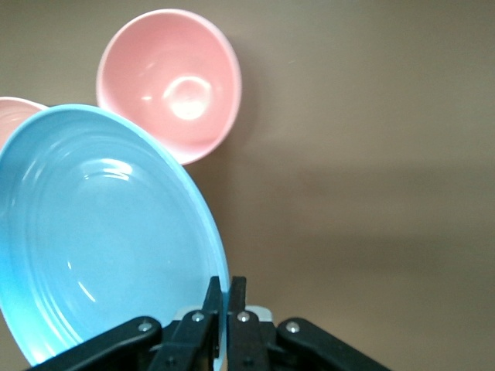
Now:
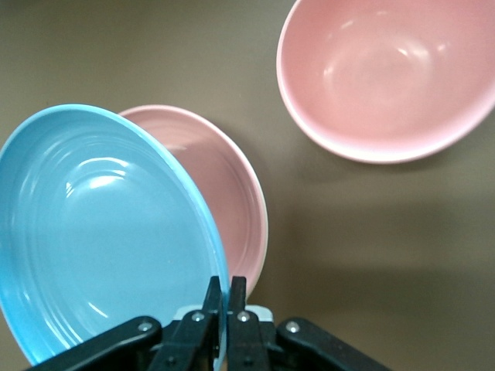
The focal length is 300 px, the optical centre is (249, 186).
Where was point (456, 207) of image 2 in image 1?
[235, 197]
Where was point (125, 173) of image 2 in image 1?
moved
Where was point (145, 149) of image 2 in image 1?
moved
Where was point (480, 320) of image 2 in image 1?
[243, 270]
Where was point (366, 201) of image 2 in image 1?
hidden
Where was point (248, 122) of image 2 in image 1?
hidden
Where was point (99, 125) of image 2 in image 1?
moved
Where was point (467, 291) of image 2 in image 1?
[237, 252]
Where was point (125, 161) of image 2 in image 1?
moved
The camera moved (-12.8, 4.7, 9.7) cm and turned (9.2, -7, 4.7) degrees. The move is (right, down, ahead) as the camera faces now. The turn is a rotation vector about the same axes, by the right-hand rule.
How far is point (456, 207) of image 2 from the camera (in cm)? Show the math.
In image 1: (235, 197)
Lens distortion: small
Without the rotation = (235, 197) rotated by (-9.2, 7, -4.7) degrees = (275, 246)
Parallax in x = 275 − 456 = -181 px
Pixels from centre = 275 − 249 = 26 px
Depth = (focal length × move right − pixels from centre × move ahead) / parallax = (300 × (-12.8) − 26 × 9.7) / (-181) = (-3840 − 252.2) / (-181) = -4092.2 / (-181) = 22.6 cm
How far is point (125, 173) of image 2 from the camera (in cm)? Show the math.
In image 1: it moved, so can't triangulate
Depth ≈ 18.3 cm
